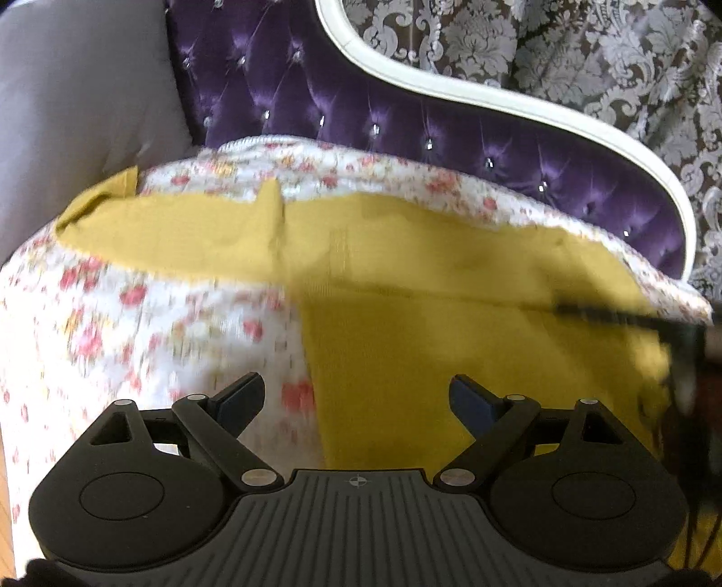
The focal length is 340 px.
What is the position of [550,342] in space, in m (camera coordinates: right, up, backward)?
(0.164, -0.035, -0.248)

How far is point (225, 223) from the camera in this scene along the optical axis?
0.30 metres

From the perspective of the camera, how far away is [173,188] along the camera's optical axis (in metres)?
0.35

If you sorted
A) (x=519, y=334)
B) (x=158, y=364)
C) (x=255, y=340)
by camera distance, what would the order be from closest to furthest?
1. (x=158, y=364)
2. (x=255, y=340)
3. (x=519, y=334)

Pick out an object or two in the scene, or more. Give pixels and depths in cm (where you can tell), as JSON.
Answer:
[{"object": "grey cushion", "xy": [81, 100]}, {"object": "mustard-yellow garment", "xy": [406, 280], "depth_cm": 27.4}, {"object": "floral-covered seat", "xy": [136, 325], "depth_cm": 20.8}]

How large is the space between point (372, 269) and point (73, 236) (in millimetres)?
317

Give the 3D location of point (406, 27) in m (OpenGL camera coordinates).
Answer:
(0.085, 0.462, -0.425)

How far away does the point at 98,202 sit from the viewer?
287 millimetres

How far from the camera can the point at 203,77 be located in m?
0.45

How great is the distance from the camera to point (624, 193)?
40.9 cm

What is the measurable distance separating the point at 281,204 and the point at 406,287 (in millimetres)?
152

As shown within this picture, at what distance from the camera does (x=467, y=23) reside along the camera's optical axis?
39.1 cm

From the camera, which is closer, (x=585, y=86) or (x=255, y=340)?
(x=255, y=340)

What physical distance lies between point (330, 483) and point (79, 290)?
29.1 centimetres

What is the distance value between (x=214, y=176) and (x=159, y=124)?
12.9cm

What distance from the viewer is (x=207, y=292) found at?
233 mm

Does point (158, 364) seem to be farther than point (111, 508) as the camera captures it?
Yes

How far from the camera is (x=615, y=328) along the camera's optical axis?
0.28m
